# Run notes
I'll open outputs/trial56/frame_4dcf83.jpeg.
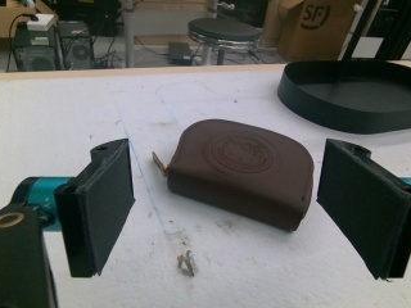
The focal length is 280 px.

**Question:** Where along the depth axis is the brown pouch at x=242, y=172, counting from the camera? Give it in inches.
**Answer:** 7.9 inches

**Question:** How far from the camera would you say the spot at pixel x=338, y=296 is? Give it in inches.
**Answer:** 6.6 inches

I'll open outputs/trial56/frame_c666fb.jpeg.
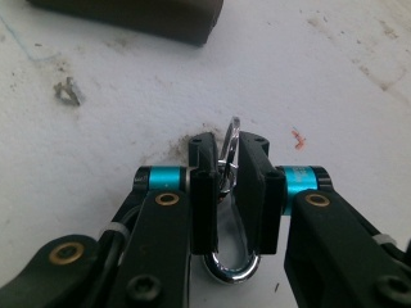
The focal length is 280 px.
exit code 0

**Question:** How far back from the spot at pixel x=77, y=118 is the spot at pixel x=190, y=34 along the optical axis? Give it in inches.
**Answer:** 1.2 inches

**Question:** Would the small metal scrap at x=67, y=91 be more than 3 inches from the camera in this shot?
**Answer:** yep

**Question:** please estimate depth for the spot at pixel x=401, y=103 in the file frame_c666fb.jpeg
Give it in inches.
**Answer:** 7.5 inches

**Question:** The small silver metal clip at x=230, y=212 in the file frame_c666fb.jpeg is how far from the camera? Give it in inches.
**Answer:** 4.5 inches

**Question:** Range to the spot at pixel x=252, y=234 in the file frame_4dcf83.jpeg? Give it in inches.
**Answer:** 7.6 inches

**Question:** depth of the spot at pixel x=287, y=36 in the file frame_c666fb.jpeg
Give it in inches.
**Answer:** 7.5 inches

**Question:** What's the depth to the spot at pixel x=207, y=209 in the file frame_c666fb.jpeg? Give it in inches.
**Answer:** 3.3 inches

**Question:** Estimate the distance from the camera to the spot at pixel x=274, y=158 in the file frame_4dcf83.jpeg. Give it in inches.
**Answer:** 8.6 inches

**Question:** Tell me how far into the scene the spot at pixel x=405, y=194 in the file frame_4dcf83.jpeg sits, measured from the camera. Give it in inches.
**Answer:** 2.7 inches

